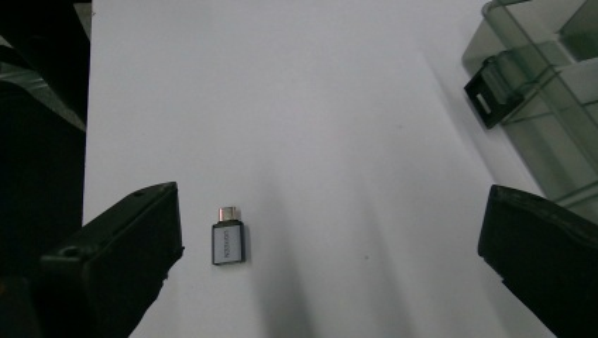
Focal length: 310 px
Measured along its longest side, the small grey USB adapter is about twenty-six millimetres.
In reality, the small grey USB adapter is fifteen millimetres wide.
